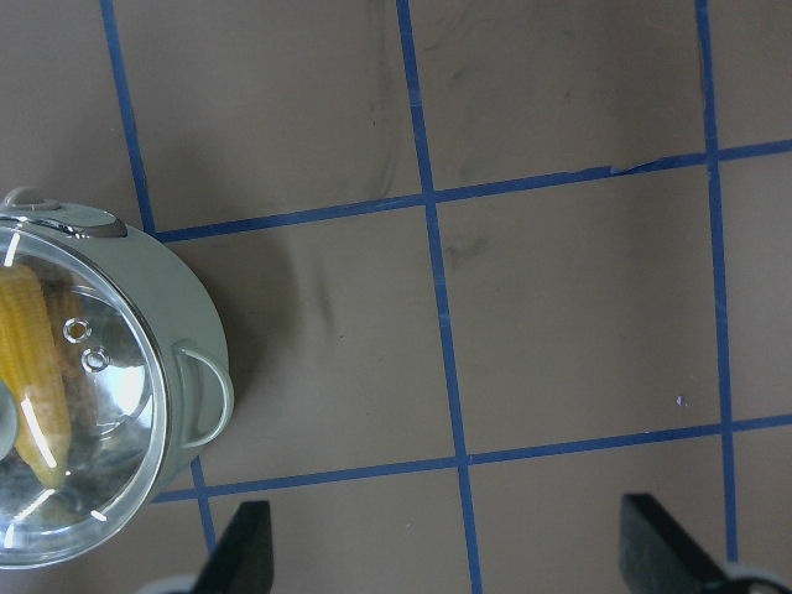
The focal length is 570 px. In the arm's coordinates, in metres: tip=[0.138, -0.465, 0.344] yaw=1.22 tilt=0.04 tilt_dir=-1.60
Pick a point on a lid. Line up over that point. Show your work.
Lid: at (83, 423)
Going straight down, the gripper lands at: (428, 321)
Offset right in the picture ≈ -0.280 m
Offset up in the picture ≈ -0.072 m
Picture right, in the arm's axes = (cos(yaw), sin(yaw)) = (cos(1.22), sin(1.22)) = (0.344, 0.939)
Picture up, in the arm's axes = (-sin(yaw), cos(yaw)) = (-0.939, 0.344)
Move = offset right × picture right + offset up × picture up = -0.280 × (0.344, 0.939) + (-0.072) × (-0.939, 0.344) = (-0.029, -0.288) m
Goal = tip + move = (0.138, -0.465) + (-0.029, -0.288) = (0.109, -0.753) m
Distance to move = √((-0.029)² + (-0.288)²) = 0.289 m
Lined up before the move (within 0.02 m)? 0.289 ≥ 0.02, so no
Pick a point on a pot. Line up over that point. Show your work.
Pot: at (116, 390)
Going straight down, the gripper lands at: (428, 321)
Offset right in the picture ≈ -0.258 m
Offset up in the picture ≈ -0.048 m
Picture right, in the arm's axes = (cos(yaw), sin(yaw)) = (cos(1.22), sin(1.22)) = (0.344, 0.939)
Picture up, in the arm's axes = (-sin(yaw), cos(yaw)) = (-0.939, 0.344)
Move = offset right × picture right + offset up × picture up = -0.258 × (0.344, 0.939) + (-0.048) × (-0.939, 0.344) = (-0.044, -0.259) m
Goal = tip + move = (0.138, -0.465) + (-0.044, -0.259) = (0.094, -0.724) m
Distance to move = √((-0.044)² + (-0.259)²) = 0.263 m
Lined up before the move (within 0.02 m)? 0.263 ≥ 0.02, so no
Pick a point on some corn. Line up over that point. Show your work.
Corn: at (29, 355)
Going straight down, the gripper lands at: (428, 321)
Offset right in the picture ≈ -0.302 m
Offset up in the picture ≈ -0.009 m
Picture right, in the arm's axes = (cos(yaw), sin(yaw)) = (cos(1.22), sin(1.22)) = (0.344, 0.939)
Picture up, in the arm's axes = (-sin(yaw), cos(yaw)) = (-0.939, 0.344)
Move = offset right × picture right + offset up × picture up = -0.302 × (0.344, 0.939) + (-0.009) × (-0.939, 0.344) = (-0.095, -0.287) m
Goal = tip + move = (0.138, -0.465) + (-0.095, -0.287) = (0.043, -0.752) m
Distance to move = √((-0.095)² + (-0.287)²) = 0.302 m
Lined up before the move (within 0.02 m)? 0.302 ≥ 0.02, so no
